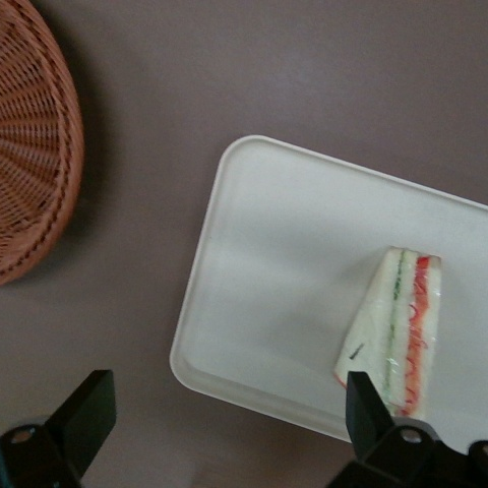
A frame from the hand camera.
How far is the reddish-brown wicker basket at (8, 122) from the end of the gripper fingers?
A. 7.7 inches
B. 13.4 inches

B. 13.4 inches

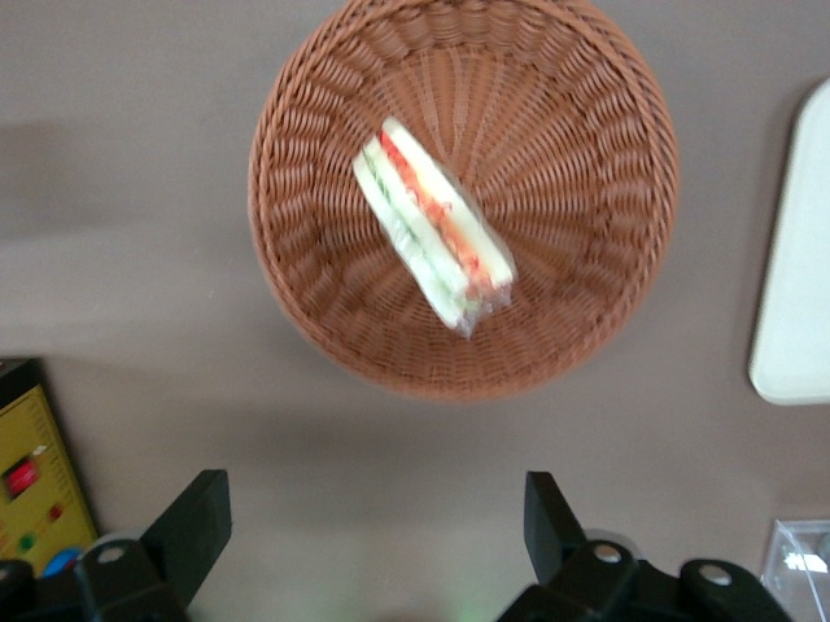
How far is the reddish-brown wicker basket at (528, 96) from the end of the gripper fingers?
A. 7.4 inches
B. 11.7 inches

B. 11.7 inches

